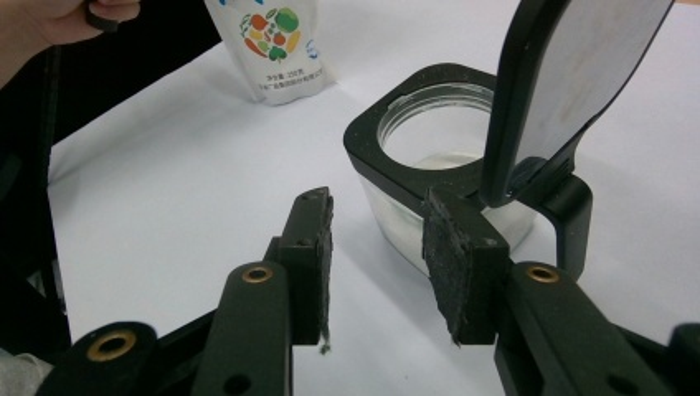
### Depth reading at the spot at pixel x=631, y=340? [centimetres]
6.1 cm

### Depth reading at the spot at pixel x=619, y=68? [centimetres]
10.2 cm

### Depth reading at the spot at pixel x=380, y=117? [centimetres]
16.6 cm

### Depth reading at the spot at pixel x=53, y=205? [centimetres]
35.7 cm

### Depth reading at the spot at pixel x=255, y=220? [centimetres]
26.3 cm

